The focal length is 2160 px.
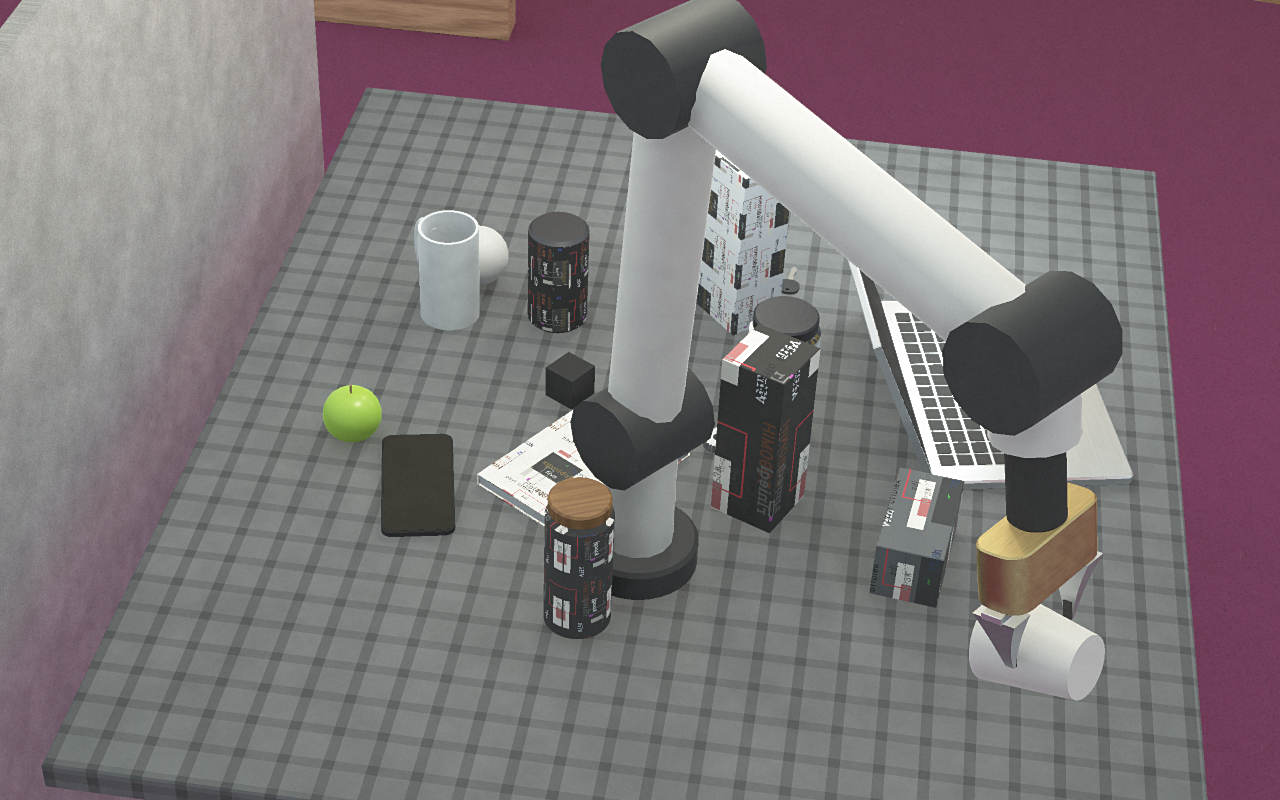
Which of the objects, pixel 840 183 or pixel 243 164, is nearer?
pixel 840 183

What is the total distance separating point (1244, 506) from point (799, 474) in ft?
4.21

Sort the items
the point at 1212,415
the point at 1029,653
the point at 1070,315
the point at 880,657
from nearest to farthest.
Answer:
the point at 1070,315 → the point at 1029,653 → the point at 880,657 → the point at 1212,415

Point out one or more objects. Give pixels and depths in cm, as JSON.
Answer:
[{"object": "box", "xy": [764, 427], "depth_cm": 205.9}, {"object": "mug", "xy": [448, 269], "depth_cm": 232.3}]

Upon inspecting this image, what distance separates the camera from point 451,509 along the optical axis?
213.1 centimetres

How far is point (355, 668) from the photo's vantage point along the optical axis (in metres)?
1.97

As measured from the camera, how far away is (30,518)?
1.95 m

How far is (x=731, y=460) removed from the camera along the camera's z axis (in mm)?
2108

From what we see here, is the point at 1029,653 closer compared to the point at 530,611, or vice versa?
the point at 1029,653

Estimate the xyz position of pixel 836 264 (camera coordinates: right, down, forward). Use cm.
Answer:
(22.8, -15.7, 250.1)

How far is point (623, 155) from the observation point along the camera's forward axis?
2.67 meters

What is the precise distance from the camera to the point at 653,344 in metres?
1.88

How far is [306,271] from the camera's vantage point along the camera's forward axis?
2451 millimetres

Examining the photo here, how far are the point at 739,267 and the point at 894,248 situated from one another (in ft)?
2.40

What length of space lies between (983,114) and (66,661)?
7.947ft

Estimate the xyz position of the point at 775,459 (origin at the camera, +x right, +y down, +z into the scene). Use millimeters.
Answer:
(130, 57, 2073)

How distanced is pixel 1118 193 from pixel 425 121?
86.5 cm

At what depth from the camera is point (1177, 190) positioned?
3.86 m
